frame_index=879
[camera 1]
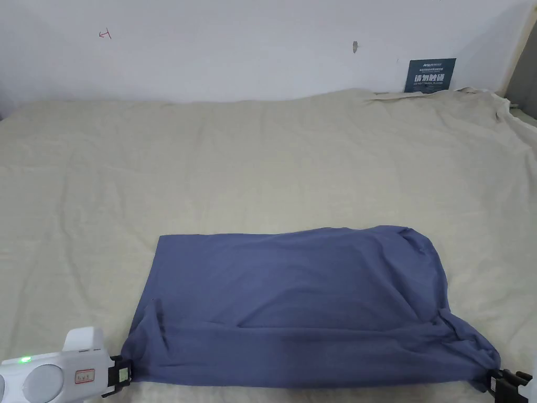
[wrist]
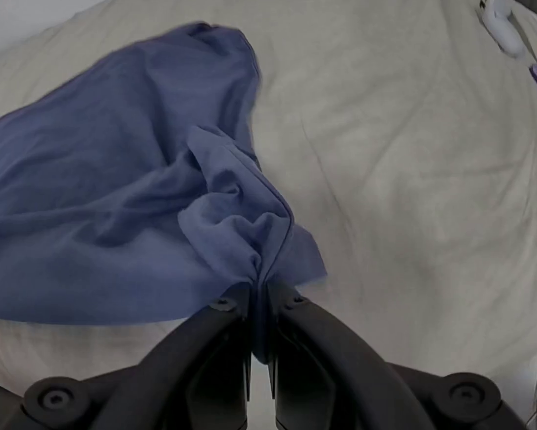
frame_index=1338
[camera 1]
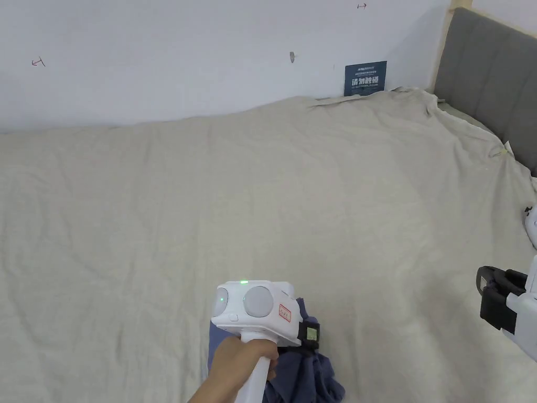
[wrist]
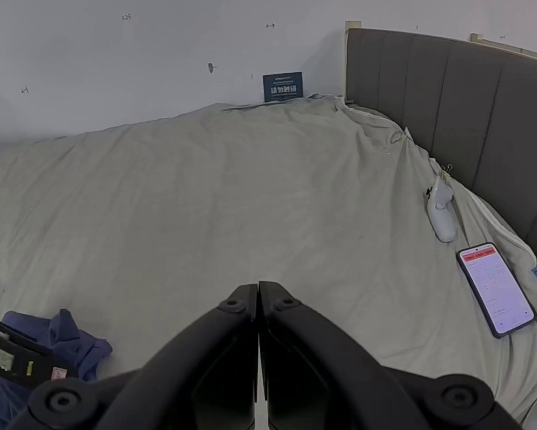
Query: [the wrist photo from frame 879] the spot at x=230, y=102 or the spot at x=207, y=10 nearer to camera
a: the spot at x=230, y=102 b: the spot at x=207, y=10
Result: a
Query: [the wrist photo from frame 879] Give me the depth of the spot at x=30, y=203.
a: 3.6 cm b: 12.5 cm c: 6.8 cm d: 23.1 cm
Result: d
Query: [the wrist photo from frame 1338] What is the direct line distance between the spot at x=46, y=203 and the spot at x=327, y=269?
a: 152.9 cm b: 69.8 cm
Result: b
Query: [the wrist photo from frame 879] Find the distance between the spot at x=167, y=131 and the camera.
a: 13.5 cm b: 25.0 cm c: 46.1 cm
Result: b
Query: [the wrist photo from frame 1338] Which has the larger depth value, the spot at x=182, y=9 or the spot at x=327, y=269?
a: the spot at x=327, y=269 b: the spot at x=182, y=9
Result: b
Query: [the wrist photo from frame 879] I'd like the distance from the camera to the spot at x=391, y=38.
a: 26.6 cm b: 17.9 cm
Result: a
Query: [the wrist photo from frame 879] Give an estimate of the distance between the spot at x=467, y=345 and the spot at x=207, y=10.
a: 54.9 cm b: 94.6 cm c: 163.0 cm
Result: a
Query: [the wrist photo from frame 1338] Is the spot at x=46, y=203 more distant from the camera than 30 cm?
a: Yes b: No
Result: a
